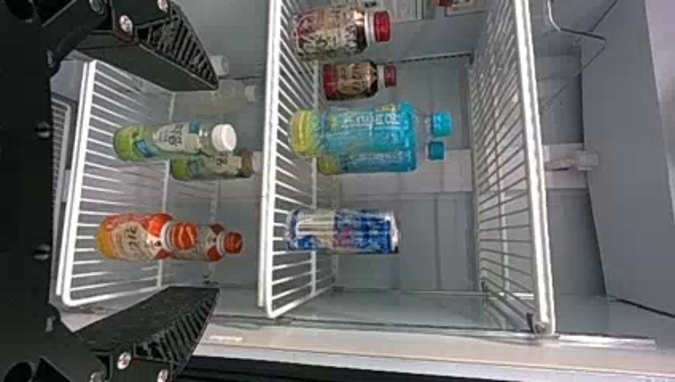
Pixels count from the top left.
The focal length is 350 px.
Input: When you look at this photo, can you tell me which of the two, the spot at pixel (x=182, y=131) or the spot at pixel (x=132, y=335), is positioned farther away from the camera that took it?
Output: Looks like the spot at pixel (x=182, y=131).
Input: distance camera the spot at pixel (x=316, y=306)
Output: The spot at pixel (x=316, y=306) sits about 19.8 inches away.
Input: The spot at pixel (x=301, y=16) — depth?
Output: The spot at pixel (x=301, y=16) sits about 18.1 inches away.
